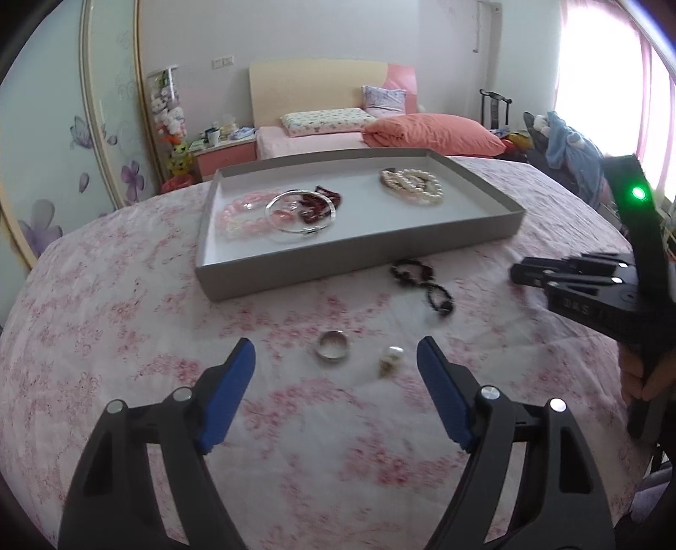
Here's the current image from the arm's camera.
1. Does point 121,262 appear closer to the camera than point 361,300 in this picture?
No.
2. Guess how far the grey tray at pixel 355,258 is from the lens. Use centimetres.
About 19.2 cm.
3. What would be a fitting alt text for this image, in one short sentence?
Jewellery and a shallow tray on a table in a bedroom, with grippers nearby.
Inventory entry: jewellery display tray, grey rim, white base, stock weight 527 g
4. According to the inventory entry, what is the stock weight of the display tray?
527 g
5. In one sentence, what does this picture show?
Two grippers are positioned over a floral-covered table holding small pieces of jewellery and a shallow tray, with a bed in the room behind.
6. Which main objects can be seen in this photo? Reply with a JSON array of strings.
["gripper jaws", "second hand-held gripper", "shallow tray", "ring", "pearl earring", "bracelets", "dark beaded strand", "floral tablecloth", "bed", "pillows", "nightstand", "chair", "window"]
7. What's nearer the camera in this picture, point 350,450 or the pearl earring at pixel 393,356?
Point 350,450.
